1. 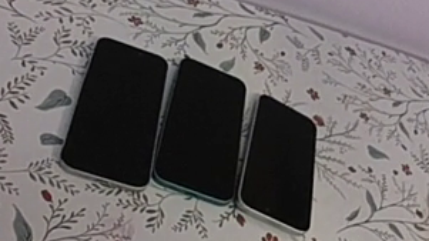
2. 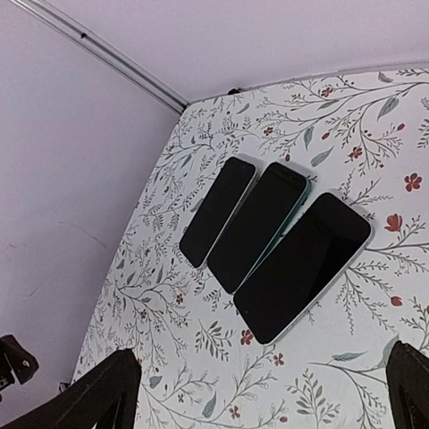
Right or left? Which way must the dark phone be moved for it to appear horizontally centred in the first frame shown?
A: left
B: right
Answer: B
